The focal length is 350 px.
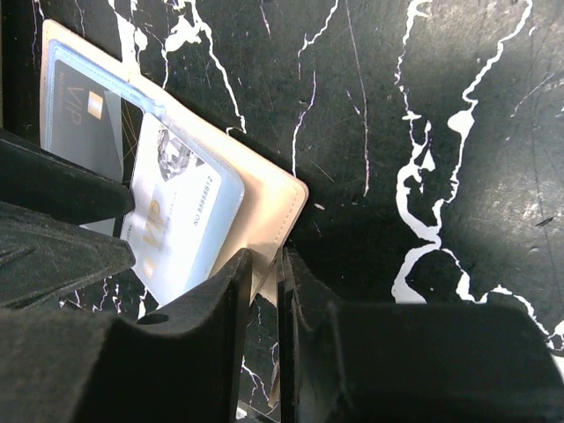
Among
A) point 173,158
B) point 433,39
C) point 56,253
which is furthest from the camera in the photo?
point 173,158

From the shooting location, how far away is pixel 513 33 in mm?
94

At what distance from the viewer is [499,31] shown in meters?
0.095

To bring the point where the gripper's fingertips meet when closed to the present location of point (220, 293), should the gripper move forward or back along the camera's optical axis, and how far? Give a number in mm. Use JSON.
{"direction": "back", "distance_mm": 60}

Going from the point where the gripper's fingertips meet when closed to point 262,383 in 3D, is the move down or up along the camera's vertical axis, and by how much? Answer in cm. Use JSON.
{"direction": "down", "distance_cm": 7.6}

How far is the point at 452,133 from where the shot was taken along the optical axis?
108 millimetres

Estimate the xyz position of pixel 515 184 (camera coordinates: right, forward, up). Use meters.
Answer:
(0.071, 0.105, 0.009)

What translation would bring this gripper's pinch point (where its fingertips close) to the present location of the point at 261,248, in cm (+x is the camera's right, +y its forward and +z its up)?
(-0.1, 0.1, 0.2)

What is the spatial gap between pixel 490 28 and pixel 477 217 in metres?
0.056

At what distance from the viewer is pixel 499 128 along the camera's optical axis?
4.03 inches

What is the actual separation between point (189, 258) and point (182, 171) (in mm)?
40

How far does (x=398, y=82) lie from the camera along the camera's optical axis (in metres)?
0.111

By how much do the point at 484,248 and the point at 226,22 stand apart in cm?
12.3

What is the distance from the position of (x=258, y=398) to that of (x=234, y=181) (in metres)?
0.130

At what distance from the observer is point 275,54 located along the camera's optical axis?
0.126 m

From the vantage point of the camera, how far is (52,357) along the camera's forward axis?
0.099 ft

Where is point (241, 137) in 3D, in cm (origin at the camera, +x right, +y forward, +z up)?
(-1.7, 14.4, 3.2)

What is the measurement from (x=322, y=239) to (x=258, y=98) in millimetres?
61

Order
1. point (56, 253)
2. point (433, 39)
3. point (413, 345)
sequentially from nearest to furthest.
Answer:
point (413, 345), point (433, 39), point (56, 253)

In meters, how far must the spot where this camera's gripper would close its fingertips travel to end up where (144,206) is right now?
0.066

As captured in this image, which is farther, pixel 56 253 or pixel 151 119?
pixel 151 119

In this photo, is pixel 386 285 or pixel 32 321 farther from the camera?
pixel 386 285

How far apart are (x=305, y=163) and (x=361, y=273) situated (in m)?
0.049

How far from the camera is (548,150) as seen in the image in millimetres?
99

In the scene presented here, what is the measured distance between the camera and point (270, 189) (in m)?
0.140

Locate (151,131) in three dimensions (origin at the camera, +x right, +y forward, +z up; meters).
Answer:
(-0.059, 0.155, 0.037)
